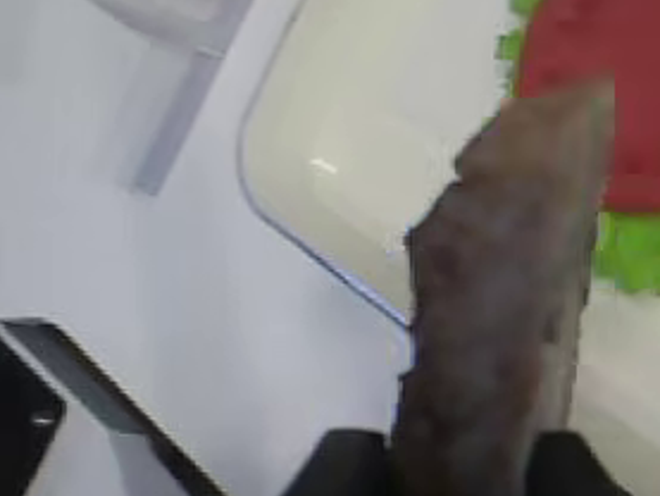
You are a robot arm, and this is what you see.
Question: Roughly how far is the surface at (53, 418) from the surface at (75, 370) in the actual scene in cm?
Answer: Around 3.1 cm

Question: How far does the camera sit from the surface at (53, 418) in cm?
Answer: Around 51.0 cm

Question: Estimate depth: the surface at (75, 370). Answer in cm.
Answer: Around 49.1 cm

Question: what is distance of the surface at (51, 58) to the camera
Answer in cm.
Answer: Around 52.6 cm

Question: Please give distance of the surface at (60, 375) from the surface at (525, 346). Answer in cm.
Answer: Around 41.0 cm

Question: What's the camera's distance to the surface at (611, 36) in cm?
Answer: Around 31.0 cm

